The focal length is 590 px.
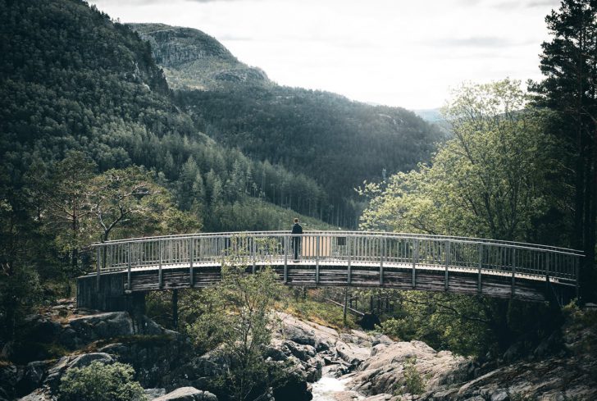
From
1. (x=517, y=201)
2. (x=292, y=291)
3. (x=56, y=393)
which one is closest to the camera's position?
(x=56, y=393)

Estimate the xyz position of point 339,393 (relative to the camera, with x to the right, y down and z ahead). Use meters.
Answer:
(2.68, 12.46, 38.03)

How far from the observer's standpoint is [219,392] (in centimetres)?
3325

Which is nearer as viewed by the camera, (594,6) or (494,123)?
(594,6)

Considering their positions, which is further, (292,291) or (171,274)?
(292,291)

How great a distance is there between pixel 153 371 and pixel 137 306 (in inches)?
156

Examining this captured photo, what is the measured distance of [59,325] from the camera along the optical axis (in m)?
32.0

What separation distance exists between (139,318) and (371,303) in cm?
4160

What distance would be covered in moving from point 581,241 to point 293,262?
49.9 ft

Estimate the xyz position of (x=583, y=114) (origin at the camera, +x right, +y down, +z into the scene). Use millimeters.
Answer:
(14535, -4392, 30000)

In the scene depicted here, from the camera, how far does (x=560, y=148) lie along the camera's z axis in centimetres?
3222

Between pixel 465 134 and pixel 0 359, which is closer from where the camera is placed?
pixel 0 359

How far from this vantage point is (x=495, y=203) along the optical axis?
34.7 meters

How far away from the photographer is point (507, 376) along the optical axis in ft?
91.2

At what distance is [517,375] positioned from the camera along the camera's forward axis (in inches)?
1074

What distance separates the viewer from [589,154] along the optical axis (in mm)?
30562

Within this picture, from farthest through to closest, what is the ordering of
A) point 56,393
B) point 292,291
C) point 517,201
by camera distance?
point 292,291 → point 517,201 → point 56,393

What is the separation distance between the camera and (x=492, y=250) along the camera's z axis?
1388 inches

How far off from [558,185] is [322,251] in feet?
44.8

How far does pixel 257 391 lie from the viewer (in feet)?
113

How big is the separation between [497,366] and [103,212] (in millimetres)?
27919

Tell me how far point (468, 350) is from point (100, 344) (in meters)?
20.2

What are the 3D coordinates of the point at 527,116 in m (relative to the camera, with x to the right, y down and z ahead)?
(14.10, -5.15, 36.19)
